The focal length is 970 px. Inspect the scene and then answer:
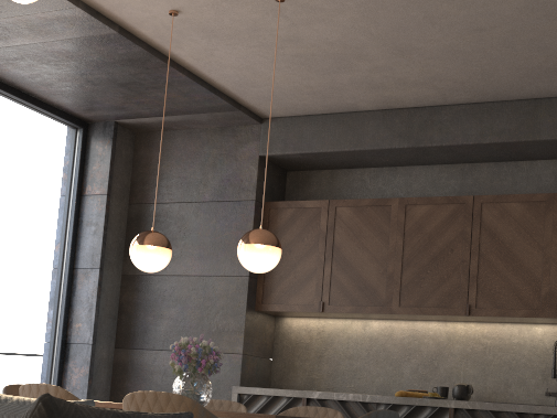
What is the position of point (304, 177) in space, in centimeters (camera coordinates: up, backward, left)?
(26, -800, -22)

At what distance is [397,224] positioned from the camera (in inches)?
282

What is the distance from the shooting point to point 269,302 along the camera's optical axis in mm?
7500

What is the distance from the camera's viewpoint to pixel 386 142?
719 cm

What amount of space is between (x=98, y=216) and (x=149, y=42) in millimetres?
1948

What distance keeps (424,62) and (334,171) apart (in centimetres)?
179

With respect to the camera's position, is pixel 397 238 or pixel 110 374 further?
pixel 110 374

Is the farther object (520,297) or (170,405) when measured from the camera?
(520,297)

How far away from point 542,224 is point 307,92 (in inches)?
74.5

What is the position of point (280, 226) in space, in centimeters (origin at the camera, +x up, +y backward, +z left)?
(-14, -760, -2)

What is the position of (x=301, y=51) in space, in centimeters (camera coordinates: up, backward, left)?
(99, -628, -15)

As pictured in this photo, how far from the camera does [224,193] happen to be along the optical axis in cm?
774

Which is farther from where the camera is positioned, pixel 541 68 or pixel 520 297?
pixel 520 297

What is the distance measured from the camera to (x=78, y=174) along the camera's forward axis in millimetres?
7945

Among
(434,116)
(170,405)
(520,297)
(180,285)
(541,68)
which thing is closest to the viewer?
(170,405)

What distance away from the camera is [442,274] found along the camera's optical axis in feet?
22.7

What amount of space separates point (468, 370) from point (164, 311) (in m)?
2.44

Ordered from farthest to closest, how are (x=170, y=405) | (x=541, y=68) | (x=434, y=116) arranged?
1. (x=434, y=116)
2. (x=541, y=68)
3. (x=170, y=405)

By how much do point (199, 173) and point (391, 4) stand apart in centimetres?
283

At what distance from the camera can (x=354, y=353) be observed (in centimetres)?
745

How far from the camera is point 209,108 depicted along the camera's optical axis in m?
7.44

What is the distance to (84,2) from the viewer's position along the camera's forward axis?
583 centimetres

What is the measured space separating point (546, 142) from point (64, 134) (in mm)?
3725
